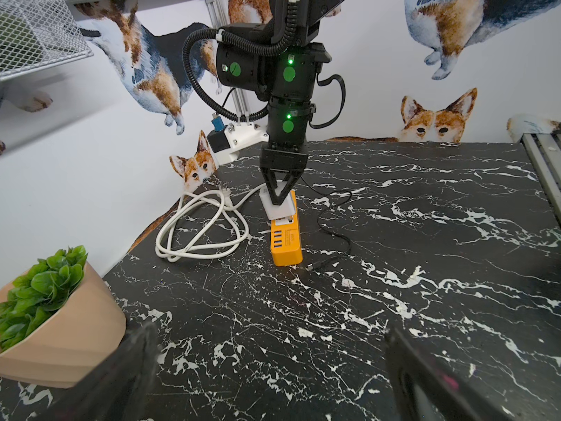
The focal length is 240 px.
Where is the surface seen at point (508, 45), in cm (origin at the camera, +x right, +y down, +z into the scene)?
(44.3, -29.9, 46.8)

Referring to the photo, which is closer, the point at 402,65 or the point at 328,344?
the point at 328,344

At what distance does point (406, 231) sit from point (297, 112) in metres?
0.264

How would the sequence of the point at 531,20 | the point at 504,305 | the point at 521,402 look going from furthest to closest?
the point at 531,20, the point at 504,305, the point at 521,402

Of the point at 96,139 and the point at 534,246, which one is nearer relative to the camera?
the point at 534,246

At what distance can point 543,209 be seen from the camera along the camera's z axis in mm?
383

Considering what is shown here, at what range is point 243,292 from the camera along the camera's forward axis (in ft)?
1.231

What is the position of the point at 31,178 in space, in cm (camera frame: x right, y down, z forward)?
(-41.9, -5.0, 37.8)

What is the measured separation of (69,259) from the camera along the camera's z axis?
29.6cm

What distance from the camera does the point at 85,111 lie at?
43.4 cm

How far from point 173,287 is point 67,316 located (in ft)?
0.512

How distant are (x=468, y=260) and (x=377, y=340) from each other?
177 mm

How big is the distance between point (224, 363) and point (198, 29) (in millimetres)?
748

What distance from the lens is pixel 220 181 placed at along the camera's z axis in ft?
2.153

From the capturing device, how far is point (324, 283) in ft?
1.181

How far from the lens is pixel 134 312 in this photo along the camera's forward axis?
386mm

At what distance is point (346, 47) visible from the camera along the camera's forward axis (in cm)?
58.3
